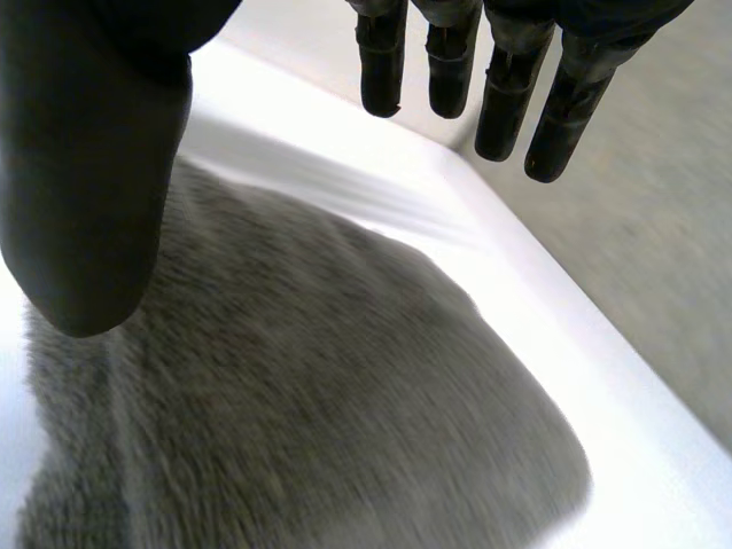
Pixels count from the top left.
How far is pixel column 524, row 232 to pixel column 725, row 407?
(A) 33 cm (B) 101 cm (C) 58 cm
(A)
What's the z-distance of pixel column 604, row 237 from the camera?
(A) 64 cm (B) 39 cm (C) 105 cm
(A)
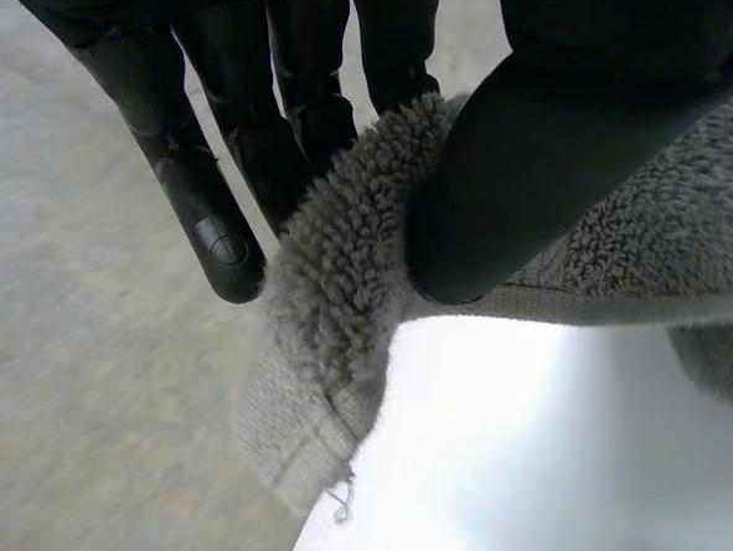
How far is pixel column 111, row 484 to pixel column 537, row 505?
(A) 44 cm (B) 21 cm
(A)
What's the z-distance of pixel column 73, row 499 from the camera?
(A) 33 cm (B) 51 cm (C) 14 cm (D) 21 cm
(B)
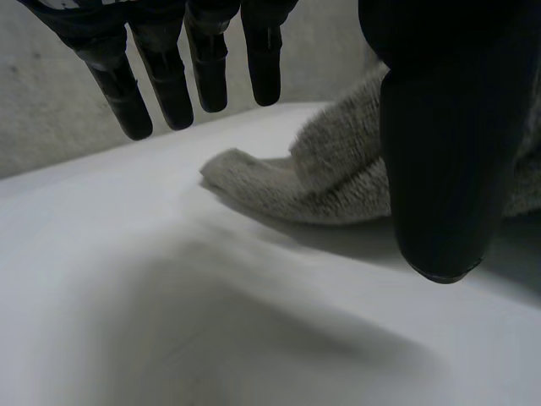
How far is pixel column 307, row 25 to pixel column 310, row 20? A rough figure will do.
2 cm.
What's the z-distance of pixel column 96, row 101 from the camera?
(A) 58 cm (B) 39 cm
(A)
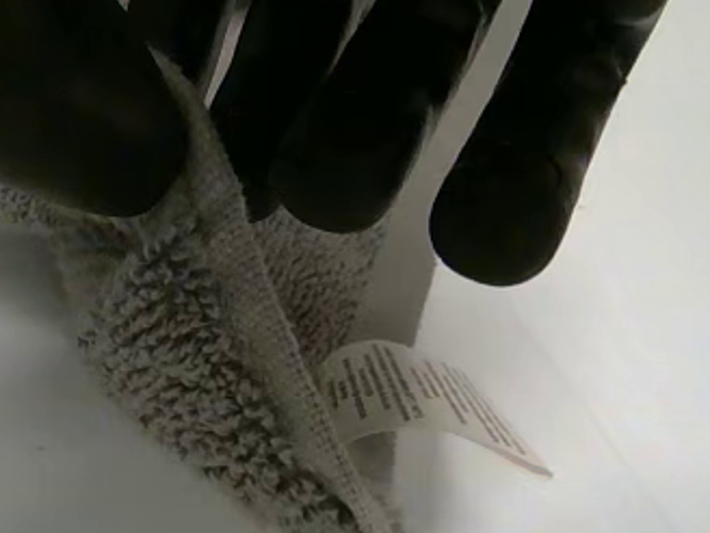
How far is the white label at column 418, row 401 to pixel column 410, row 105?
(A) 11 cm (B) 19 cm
(A)
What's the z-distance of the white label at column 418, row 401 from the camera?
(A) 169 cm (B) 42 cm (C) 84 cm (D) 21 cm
(D)
